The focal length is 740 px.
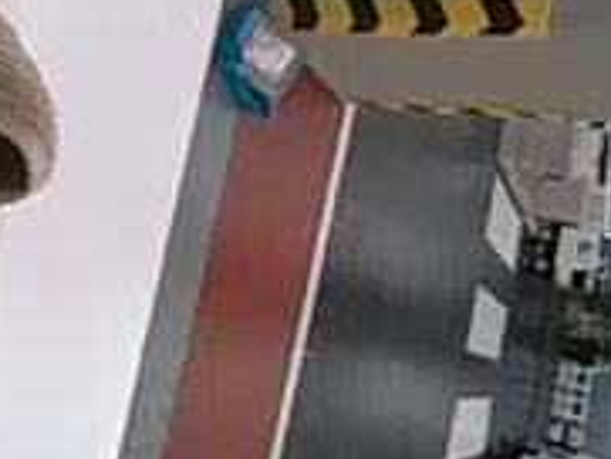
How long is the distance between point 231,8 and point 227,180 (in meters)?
0.515

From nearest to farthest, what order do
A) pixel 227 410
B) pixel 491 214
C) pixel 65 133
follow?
pixel 65 133 < pixel 227 410 < pixel 491 214

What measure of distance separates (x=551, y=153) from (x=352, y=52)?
487.0cm

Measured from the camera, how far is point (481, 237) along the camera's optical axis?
245.40 inches

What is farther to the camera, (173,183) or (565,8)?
(565,8)

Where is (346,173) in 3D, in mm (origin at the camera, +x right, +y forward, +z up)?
(159, 3223, 243)

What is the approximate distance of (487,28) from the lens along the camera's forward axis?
6.665ft

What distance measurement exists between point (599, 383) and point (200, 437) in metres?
12.117

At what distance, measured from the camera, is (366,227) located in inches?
141.08

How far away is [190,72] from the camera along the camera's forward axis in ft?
1.510

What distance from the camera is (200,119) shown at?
2.001 m

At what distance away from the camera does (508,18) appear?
78.70 inches

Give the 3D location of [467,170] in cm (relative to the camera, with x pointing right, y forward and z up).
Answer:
(111.3, 547.4, 43.0)

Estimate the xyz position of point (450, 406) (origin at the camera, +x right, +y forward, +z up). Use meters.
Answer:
(1.070, 6.059, -1.350)

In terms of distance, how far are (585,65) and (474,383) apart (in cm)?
504.8

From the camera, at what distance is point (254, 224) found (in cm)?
245.4

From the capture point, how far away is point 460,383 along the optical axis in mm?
6316

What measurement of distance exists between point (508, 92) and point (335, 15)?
2.147 ft

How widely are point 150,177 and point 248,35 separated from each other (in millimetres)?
1676

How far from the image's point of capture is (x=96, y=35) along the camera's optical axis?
0.369 m

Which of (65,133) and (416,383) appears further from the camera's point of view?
(416,383)

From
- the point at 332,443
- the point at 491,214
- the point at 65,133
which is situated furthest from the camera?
the point at 491,214

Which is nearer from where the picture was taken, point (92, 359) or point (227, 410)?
point (92, 359)
